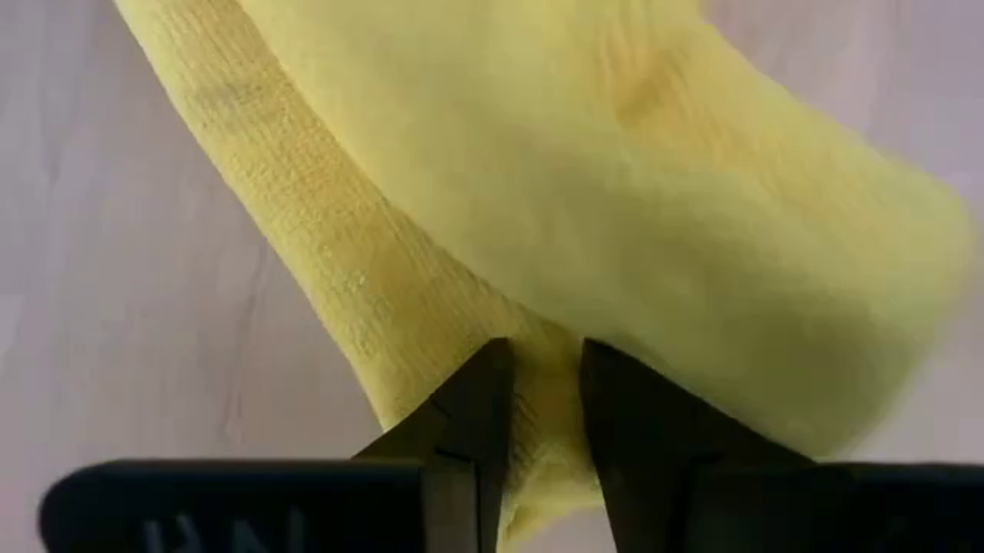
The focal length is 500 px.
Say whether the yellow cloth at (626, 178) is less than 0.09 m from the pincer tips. Yes
